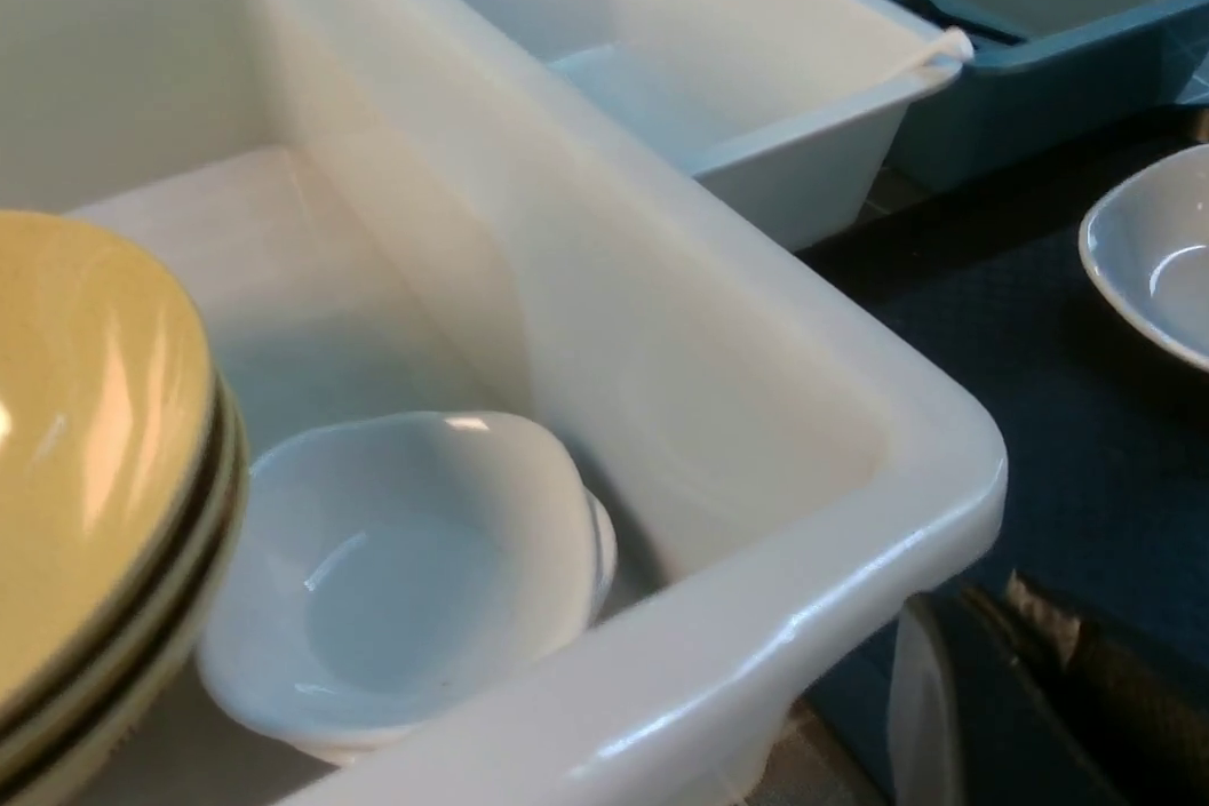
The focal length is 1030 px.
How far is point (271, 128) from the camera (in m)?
0.601
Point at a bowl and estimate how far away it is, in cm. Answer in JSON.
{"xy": [422, 573], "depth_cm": 36.1}
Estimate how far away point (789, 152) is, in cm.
41.6
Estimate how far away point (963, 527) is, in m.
0.208
